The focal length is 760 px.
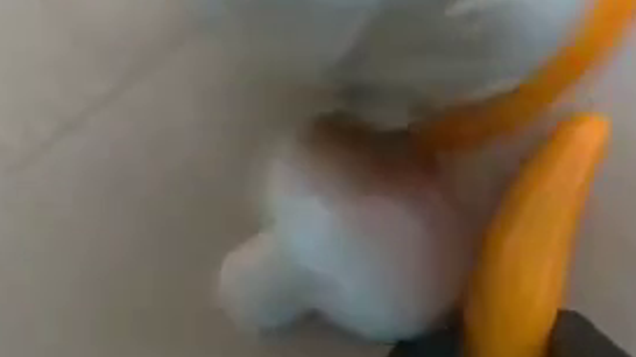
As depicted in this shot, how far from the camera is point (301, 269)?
0.316ft

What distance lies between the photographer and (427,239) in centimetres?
9.6

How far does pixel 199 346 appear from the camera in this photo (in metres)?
0.12

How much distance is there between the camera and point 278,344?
117 mm

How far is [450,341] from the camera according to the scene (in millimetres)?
90

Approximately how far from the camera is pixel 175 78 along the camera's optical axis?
0.11 metres

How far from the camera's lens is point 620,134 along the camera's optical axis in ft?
0.34

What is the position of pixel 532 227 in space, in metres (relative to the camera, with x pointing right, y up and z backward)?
(0.028, -0.006, -0.095)

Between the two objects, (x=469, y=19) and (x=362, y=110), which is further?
(x=362, y=110)

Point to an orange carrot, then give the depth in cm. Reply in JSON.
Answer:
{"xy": [527, 299], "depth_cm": 9.3}

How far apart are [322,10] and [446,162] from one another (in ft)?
0.14

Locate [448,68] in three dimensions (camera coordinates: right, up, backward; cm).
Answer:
(1.3, 1.1, -7.4)

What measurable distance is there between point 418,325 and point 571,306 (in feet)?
0.10

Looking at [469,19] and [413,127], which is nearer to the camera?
[469,19]

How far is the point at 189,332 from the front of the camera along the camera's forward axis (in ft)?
0.39

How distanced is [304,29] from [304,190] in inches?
1.07

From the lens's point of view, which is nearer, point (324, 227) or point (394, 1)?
point (394, 1)
